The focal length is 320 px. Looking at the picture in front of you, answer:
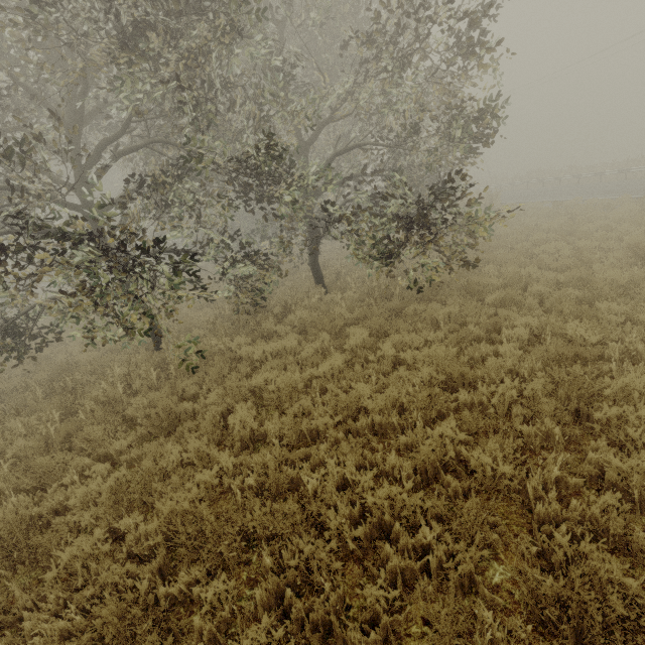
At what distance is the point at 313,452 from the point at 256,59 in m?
7.89

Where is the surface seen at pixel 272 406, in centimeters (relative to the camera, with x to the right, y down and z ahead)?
(-102, 172, 660)

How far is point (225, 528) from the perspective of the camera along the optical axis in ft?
12.5

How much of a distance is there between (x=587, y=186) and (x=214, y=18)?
2980 cm

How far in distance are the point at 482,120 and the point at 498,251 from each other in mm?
5899

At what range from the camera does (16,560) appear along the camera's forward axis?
4398 millimetres

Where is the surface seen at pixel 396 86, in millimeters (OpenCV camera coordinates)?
(1929, -6154, 8398)

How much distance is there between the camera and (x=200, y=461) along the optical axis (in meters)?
5.14

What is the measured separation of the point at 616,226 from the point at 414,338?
1210 centimetres

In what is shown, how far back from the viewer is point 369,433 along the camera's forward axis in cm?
528

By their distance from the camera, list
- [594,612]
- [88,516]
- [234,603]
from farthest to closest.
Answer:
1. [88,516]
2. [234,603]
3. [594,612]

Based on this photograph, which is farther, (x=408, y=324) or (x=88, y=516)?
(x=408, y=324)

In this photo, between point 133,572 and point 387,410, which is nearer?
point 133,572

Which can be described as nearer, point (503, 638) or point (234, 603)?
point (503, 638)

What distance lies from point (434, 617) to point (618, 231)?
14417 millimetres

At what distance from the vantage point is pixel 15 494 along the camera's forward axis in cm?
541

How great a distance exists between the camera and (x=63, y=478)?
530cm

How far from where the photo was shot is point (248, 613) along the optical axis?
3176 millimetres

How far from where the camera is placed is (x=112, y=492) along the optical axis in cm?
490

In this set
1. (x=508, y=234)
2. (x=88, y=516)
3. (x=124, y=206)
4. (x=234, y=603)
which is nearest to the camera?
(x=234, y=603)

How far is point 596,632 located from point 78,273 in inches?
297

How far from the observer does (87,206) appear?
8.57m

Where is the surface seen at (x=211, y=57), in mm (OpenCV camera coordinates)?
(-2149, -5105, 6223)
